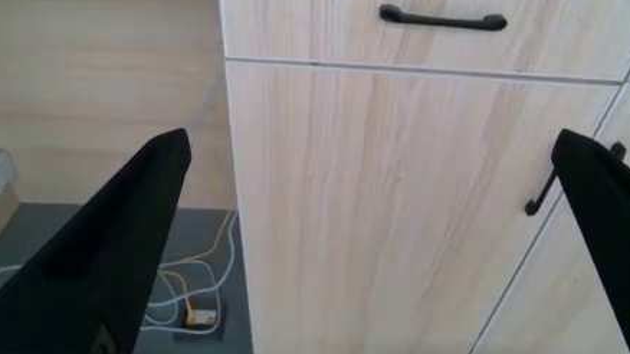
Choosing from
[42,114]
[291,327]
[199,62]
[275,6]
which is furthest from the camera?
[42,114]

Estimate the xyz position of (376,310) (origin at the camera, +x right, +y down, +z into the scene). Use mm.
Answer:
(112, 238, 851)

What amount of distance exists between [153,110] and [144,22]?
223mm

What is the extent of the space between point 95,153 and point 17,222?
331 mm

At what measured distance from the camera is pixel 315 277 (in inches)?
30.89

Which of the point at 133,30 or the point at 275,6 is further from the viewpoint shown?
the point at 133,30

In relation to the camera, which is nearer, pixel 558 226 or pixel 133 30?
pixel 558 226

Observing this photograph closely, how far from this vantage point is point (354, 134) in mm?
572

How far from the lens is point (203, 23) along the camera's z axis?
96.2 cm

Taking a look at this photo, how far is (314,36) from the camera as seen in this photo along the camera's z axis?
482 millimetres

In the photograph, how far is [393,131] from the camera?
0.57 metres

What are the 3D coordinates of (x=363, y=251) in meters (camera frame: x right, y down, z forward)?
(0.076, 0.114, 0.732)

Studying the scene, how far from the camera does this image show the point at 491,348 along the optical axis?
956 mm

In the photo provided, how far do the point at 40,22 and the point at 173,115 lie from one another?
1.047 feet

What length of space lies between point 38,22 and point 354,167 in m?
0.77

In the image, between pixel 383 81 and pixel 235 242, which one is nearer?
pixel 383 81

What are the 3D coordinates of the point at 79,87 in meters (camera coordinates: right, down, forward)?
(-0.523, -0.202, 1.082)

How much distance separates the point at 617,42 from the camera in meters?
0.47

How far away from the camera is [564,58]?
49.1 centimetres

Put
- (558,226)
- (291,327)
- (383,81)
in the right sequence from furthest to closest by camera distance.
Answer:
(291,327)
(558,226)
(383,81)

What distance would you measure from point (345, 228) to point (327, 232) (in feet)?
0.10

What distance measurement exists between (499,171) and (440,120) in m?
0.12

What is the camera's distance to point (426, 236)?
2.315ft
